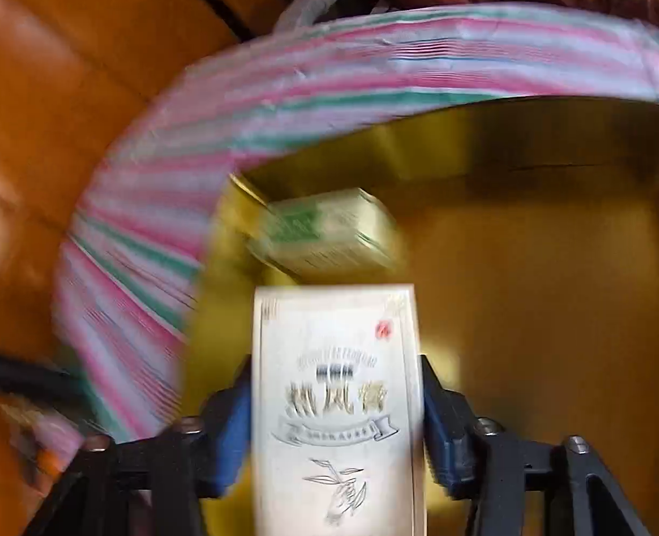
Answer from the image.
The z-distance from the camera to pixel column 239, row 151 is 30 cm.
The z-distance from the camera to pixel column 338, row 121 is 24 cm.
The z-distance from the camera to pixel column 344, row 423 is 9 cm.
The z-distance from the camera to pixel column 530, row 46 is 17 cm.
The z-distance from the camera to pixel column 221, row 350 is 17 cm.
